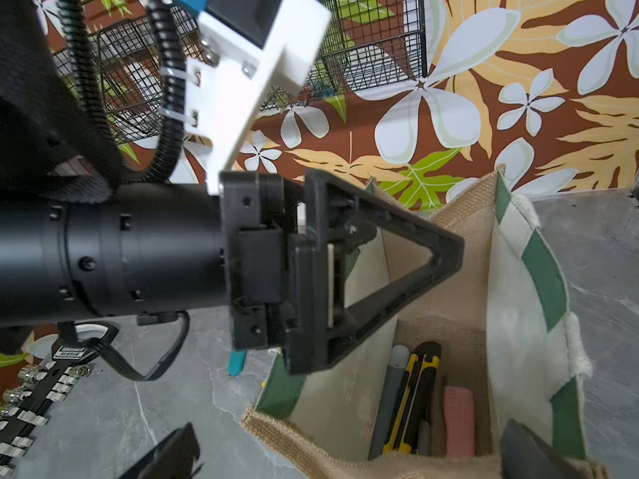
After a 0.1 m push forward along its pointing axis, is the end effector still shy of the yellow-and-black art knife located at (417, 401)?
Yes.
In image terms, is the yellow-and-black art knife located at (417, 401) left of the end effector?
No.
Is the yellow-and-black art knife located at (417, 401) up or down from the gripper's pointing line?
Down.
